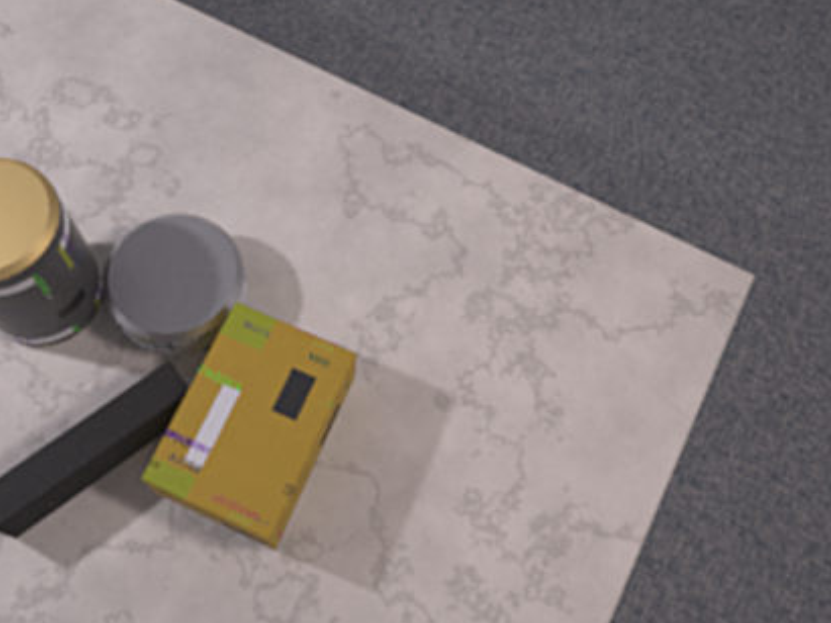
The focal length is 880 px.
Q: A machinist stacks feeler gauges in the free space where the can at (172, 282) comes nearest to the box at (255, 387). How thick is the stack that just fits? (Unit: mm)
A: 4 mm
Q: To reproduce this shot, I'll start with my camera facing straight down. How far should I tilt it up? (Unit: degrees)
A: 22 degrees
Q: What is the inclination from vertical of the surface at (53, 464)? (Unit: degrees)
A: 90 degrees
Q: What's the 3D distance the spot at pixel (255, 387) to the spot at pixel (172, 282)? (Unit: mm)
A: 88 mm
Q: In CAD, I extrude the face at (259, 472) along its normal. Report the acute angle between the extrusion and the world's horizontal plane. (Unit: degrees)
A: 90 degrees
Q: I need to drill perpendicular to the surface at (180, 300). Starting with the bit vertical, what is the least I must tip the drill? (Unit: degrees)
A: 0 degrees
